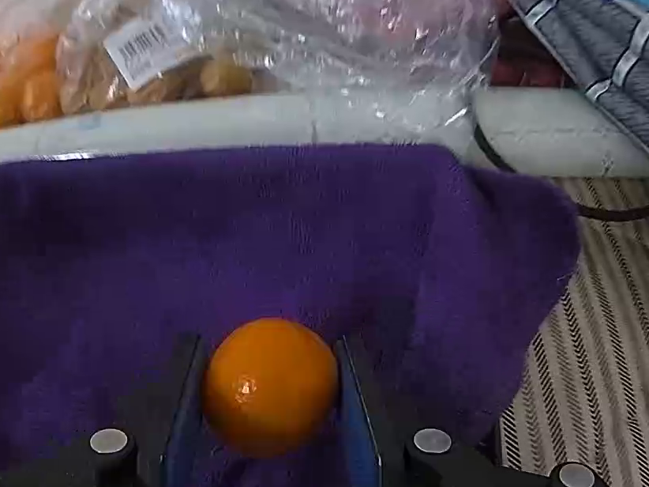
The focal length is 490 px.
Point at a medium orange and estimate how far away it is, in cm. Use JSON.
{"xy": [271, 380], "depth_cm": 9.8}
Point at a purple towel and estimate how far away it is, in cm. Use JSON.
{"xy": [21, 295], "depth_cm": 17.7}
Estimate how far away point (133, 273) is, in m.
0.17
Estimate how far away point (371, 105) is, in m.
0.17
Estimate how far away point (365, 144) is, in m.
0.16
